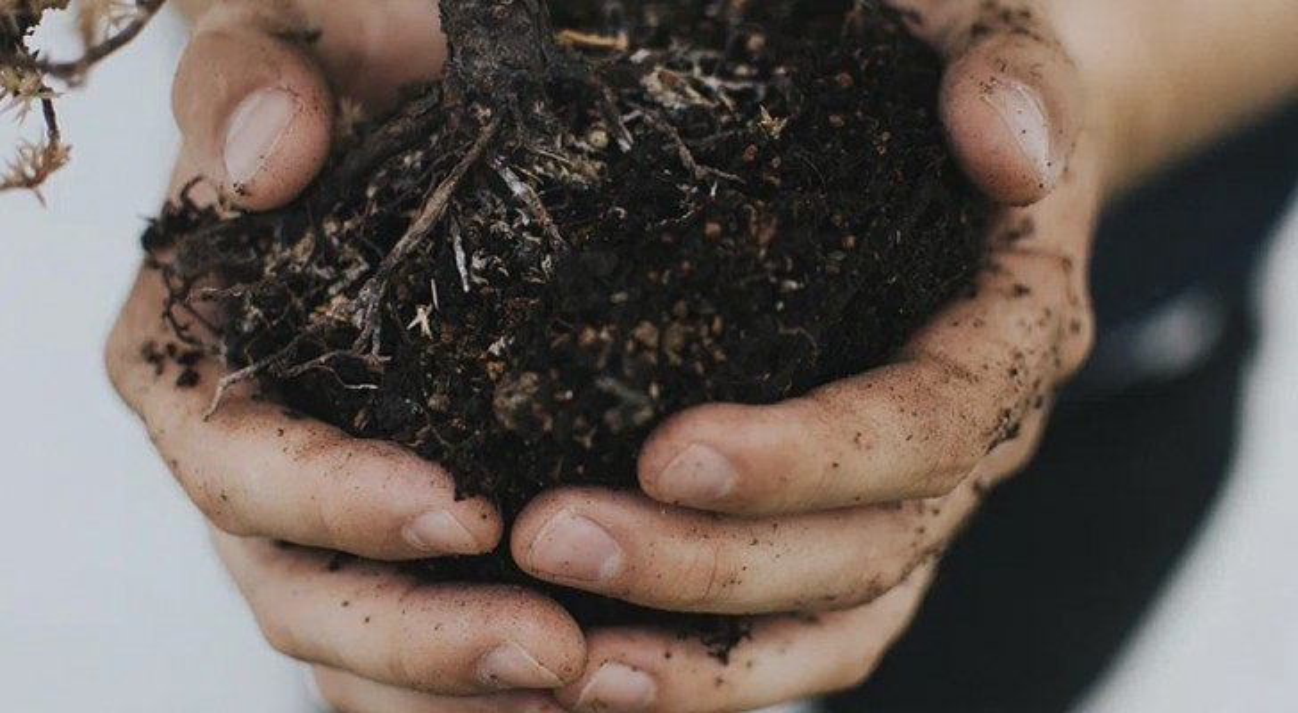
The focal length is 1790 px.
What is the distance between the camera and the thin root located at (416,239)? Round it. Around 11 inches
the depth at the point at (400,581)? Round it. Around 12 inches
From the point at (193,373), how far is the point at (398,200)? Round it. Around 2 inches
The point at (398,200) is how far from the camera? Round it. Around 12 inches
